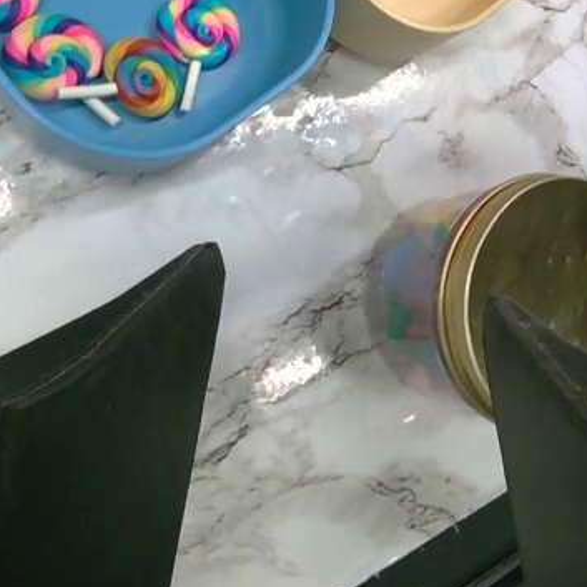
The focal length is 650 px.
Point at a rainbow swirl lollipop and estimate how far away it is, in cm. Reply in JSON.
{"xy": [198, 27], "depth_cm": 21.4}
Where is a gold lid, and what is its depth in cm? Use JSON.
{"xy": [542, 240], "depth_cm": 20.1}
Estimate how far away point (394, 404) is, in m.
0.25
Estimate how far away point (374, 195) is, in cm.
25.1
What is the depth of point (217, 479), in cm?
21.7
